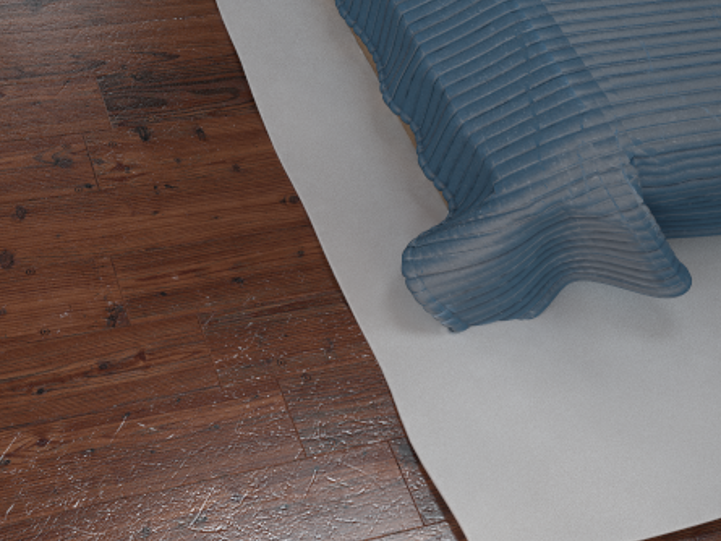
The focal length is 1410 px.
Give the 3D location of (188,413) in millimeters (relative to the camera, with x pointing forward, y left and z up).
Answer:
(1973, 231, -188)

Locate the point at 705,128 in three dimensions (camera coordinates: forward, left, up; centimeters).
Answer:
(213, -52, 21)

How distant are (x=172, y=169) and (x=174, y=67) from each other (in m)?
0.25

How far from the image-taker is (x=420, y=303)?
2.10 meters

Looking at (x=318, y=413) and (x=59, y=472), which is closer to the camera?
(x=59, y=472)

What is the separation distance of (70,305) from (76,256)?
92 mm

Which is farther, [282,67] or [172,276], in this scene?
[282,67]

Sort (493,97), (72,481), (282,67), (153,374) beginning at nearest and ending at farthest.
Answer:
(72,481), (153,374), (493,97), (282,67)

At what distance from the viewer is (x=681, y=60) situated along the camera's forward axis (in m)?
2.20

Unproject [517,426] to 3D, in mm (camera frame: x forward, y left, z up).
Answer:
(2034, -219, -212)

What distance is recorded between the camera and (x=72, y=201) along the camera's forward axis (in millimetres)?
2191

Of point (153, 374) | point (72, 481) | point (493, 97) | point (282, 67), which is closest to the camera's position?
point (72, 481)

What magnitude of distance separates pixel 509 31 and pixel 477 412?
60cm

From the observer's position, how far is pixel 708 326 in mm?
2210

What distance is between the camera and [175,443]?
1939 millimetres

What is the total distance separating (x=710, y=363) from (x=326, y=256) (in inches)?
23.4

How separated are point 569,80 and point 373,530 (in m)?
0.72

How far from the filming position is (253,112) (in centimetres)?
240

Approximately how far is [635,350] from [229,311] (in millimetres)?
610

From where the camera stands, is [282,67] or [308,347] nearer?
[308,347]

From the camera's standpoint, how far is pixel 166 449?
6.33 feet

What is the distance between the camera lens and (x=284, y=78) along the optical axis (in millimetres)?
2443

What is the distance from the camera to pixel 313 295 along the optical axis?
7.06 feet
